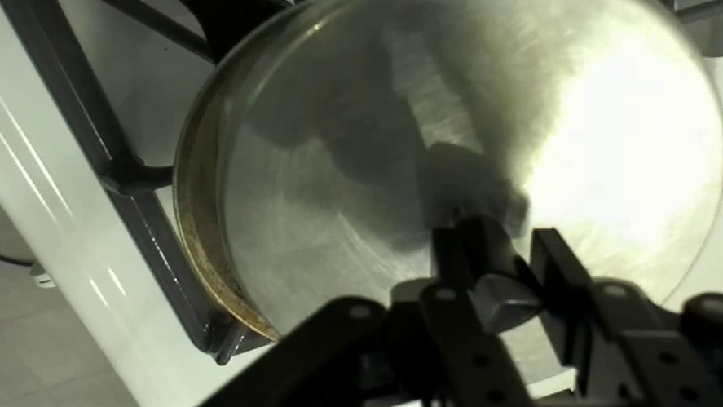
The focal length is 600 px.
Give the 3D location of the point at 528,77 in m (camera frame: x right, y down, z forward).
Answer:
(0.042, -0.032, 0.148)

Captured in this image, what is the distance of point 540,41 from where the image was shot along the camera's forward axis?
5.63 inches

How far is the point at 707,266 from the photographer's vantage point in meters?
0.419

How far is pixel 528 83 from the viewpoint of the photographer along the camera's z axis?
0.148 meters

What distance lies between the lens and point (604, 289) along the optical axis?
0.126 m

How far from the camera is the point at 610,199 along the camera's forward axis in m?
0.166

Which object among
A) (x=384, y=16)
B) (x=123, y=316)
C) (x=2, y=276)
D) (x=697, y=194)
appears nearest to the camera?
(x=384, y=16)

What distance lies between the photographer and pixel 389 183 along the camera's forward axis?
161mm

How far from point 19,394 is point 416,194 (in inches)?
66.63

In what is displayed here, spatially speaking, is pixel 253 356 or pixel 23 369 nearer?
pixel 253 356

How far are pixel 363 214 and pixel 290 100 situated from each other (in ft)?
0.125

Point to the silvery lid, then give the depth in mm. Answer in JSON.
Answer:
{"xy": [324, 165], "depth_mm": 157}

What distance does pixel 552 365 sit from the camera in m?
0.177

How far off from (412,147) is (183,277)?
212mm

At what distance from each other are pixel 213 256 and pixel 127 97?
129 millimetres

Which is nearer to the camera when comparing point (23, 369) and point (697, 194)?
point (697, 194)

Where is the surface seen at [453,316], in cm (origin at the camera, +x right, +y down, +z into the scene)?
(1.8, 2.2, 11.7)

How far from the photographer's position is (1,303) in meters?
1.404
